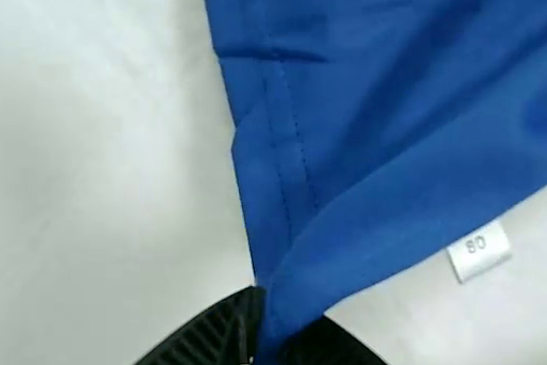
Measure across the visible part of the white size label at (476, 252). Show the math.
Physical span ≈ 2.1 cm
Edges: (452, 266), (506, 236)
Apparent span = √((506 - 452)² + (266 - 236)²) = 62 px
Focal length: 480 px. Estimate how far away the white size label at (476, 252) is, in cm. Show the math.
Distance = focal length · physical span / apparent span = 480 · 2.1 / 62 = 16.3 cm
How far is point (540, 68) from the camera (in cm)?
14.5
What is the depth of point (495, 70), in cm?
15.0
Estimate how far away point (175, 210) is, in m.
0.192
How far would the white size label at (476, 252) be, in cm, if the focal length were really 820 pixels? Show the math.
Distance = focal length · physical span / apparent span = 820 · 2.1 / 62 = 27.8 cm
